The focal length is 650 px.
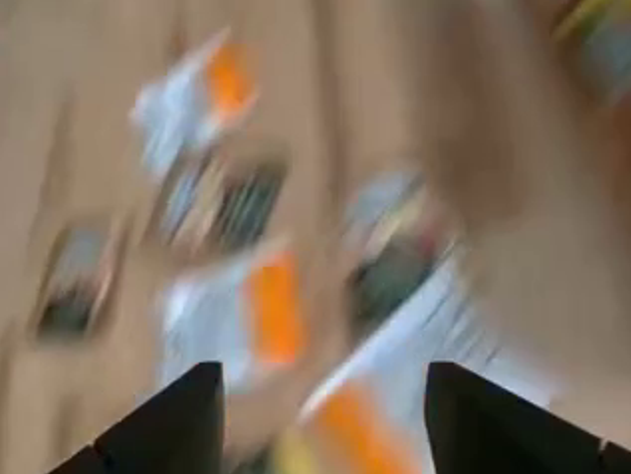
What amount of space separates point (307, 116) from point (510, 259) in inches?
5.44

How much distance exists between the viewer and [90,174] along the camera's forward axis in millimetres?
415

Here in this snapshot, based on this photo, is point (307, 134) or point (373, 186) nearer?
point (373, 186)

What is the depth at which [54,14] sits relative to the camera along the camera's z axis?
52.3cm

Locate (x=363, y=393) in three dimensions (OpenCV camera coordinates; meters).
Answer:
(0.019, 0.065, 0.264)

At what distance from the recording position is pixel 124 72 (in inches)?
17.40

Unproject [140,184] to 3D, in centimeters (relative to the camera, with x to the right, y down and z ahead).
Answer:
(-10.7, -3.2, 38.7)

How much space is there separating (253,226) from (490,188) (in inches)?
4.65

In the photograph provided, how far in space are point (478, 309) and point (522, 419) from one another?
18.3 centimetres

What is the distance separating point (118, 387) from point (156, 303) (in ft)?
0.159

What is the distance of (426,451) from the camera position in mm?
242

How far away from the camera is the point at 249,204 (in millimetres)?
338

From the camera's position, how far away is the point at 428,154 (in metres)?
0.302

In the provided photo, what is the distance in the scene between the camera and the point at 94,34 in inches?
18.90

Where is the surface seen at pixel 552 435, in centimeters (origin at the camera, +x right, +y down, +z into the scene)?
(2.8, 2.3, 7.6)

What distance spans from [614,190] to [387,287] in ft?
0.312

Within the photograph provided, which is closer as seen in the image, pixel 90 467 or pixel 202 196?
pixel 90 467

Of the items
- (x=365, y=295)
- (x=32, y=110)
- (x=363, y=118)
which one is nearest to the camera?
(x=365, y=295)

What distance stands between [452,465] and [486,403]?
13 millimetres

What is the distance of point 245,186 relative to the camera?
344mm

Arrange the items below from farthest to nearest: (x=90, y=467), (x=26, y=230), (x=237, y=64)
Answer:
1. (x=26, y=230)
2. (x=237, y=64)
3. (x=90, y=467)

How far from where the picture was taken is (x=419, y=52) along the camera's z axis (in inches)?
12.96

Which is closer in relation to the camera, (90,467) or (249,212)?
(90,467)
